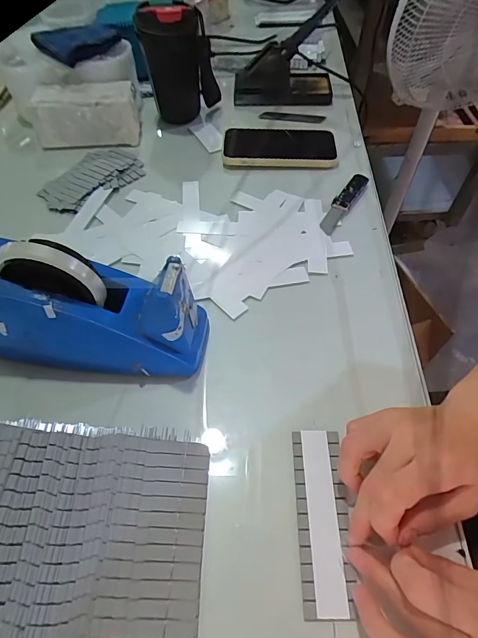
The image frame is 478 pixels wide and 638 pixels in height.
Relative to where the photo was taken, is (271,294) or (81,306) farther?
(271,294)

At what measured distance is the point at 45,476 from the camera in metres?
0.283

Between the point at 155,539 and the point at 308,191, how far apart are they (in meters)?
0.435

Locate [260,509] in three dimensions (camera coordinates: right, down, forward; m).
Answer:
(0.017, 0.146, 0.298)

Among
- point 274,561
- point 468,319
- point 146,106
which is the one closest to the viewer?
point 274,561

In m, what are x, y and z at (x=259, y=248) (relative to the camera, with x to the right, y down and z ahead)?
(0.024, -0.081, 0.449)

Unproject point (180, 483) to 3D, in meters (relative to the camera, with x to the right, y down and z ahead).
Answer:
(-0.046, 0.128, 0.303)

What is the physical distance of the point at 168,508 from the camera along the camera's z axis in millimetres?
292

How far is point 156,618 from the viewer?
254mm

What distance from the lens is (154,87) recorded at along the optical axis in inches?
22.37

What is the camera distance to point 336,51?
2.480 ft

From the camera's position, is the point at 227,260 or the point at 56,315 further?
the point at 227,260

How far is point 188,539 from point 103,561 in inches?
2.31

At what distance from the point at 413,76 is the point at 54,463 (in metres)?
0.841

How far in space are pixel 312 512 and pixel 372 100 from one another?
111.8 cm

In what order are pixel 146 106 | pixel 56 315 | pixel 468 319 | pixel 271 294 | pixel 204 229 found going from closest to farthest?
1. pixel 56 315
2. pixel 271 294
3. pixel 204 229
4. pixel 146 106
5. pixel 468 319

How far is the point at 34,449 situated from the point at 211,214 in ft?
1.074

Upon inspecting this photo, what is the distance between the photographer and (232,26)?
80.6 cm

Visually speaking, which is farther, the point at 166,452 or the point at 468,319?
the point at 468,319

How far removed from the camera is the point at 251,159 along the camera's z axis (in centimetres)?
53.8

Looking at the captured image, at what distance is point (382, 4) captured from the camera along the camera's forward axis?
3.200 ft

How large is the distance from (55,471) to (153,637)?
5.02 inches

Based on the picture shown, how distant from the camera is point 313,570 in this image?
27.3cm
